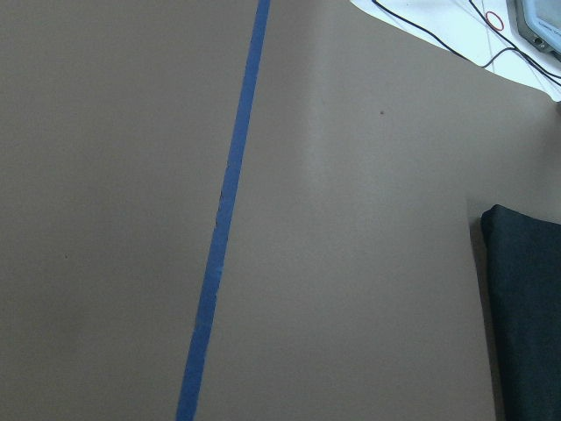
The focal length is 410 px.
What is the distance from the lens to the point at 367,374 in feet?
0.866

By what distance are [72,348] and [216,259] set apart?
90 millimetres

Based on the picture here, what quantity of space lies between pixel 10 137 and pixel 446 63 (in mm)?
395

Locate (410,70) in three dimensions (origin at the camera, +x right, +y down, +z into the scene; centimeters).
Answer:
(12.6, -13.8, 39.6)

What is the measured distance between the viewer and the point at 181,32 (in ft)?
1.004

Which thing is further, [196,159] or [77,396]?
[196,159]

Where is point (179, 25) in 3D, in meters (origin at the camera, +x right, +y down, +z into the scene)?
(-0.077, -0.141, 0.308)

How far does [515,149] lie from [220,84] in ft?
1.013

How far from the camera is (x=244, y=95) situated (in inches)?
12.11

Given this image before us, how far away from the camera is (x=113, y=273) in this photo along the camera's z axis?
0.747 ft

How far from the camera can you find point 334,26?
37.6cm

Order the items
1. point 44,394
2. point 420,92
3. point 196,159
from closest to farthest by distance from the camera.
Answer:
point 44,394 < point 196,159 < point 420,92

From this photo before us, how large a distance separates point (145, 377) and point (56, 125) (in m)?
0.156

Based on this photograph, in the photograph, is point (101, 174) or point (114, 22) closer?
point (101, 174)

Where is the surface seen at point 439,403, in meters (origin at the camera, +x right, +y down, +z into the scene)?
(0.108, 0.130, 0.276)

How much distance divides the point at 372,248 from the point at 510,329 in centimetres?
13.1

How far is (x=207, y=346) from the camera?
232mm

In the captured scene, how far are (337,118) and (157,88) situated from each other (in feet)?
0.467

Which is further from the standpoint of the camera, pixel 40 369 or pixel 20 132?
pixel 20 132

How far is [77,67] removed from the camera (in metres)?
0.264

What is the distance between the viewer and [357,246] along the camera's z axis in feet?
0.975

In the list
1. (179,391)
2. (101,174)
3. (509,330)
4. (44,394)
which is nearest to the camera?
(44,394)

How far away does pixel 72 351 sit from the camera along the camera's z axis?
207mm
